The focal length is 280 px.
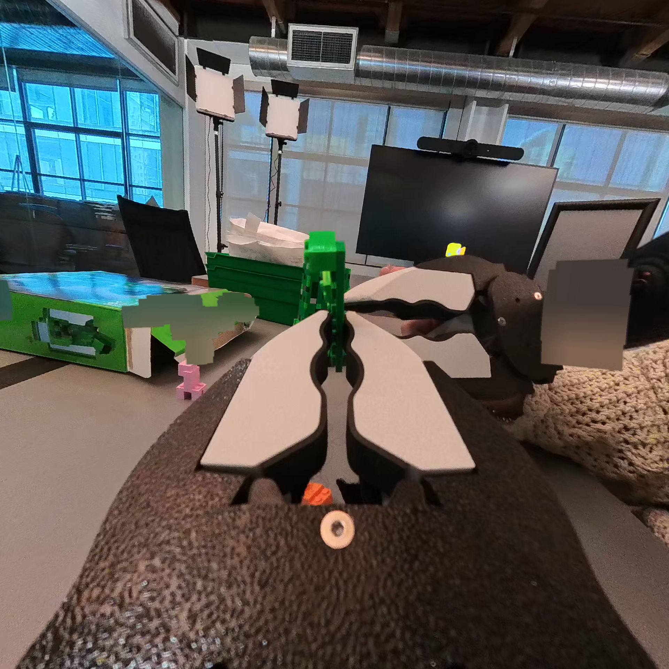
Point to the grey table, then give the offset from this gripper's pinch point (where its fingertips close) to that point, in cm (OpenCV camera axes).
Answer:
[72, 452], offset (-19.3, 9.6, 6.2)

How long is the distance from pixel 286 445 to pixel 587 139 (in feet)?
17.54

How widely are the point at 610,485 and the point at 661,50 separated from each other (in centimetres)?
511.5

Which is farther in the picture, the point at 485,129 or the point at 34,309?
the point at 485,129

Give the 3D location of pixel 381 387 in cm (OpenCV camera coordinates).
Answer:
(1.4, 1.6, 8.5)

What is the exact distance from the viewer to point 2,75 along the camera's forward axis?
11.022ft

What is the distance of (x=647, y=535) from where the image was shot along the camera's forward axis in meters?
0.20

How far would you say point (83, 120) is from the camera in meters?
3.74

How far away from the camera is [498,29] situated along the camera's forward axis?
2.93 metres

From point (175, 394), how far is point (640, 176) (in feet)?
18.57

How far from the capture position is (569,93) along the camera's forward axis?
283.4 centimetres

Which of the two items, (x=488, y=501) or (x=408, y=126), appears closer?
(x=488, y=501)

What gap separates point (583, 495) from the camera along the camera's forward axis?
234 mm

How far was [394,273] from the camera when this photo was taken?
16.8cm

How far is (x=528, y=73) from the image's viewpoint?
2765 mm

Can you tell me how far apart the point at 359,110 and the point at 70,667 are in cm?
469.4

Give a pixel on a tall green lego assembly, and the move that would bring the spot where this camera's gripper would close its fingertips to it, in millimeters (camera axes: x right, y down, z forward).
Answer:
(327, 289), offset (-3, -9, -32)

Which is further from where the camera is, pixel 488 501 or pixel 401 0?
pixel 401 0

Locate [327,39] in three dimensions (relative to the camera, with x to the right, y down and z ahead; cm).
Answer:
(-7.0, -287.2, 273.3)
